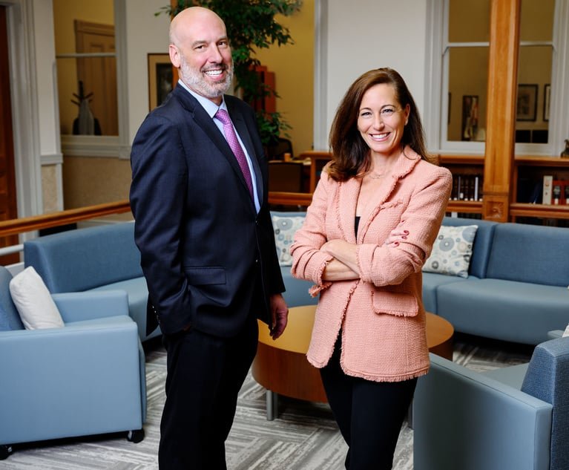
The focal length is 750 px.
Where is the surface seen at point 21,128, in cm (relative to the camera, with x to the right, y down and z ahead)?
(-271, -110, 771)

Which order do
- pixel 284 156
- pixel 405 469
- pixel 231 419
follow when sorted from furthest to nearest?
pixel 284 156, pixel 405 469, pixel 231 419

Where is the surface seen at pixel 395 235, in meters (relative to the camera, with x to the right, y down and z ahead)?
(0.31, 0.00, 2.06)

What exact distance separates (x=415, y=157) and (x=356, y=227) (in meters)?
0.26

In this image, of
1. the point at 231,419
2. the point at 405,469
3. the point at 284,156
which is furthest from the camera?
the point at 284,156

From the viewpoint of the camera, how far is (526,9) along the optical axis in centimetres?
718

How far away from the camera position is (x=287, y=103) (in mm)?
12172

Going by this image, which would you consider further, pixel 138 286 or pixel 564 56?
pixel 564 56

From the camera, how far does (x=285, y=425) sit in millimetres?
3875

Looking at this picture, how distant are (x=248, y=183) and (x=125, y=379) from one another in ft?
5.50

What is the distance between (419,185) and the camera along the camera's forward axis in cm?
208

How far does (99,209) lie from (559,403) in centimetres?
411

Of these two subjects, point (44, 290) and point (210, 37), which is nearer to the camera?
point (210, 37)

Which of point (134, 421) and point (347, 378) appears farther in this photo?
point (134, 421)

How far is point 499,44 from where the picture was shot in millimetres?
5586

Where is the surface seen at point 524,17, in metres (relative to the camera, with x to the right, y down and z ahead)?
(2.31, -2.10, 7.20)

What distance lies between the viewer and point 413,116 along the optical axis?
7.20 ft

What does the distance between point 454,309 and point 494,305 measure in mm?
290

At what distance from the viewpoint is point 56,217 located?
5.24m

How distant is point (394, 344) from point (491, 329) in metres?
3.03

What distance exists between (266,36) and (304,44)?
16.9 feet

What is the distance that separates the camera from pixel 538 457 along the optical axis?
2.36 metres

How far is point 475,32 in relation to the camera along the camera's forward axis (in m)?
7.45
